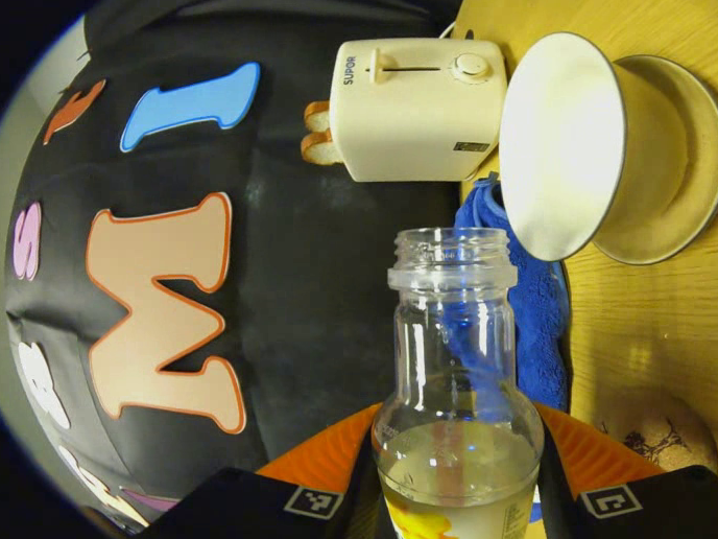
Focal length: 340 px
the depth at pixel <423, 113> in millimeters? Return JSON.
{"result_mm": 236}
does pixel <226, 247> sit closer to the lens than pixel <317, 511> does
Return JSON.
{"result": false}
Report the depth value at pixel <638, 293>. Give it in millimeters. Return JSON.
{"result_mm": 119}
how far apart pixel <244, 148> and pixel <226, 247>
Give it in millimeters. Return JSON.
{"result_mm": 174}
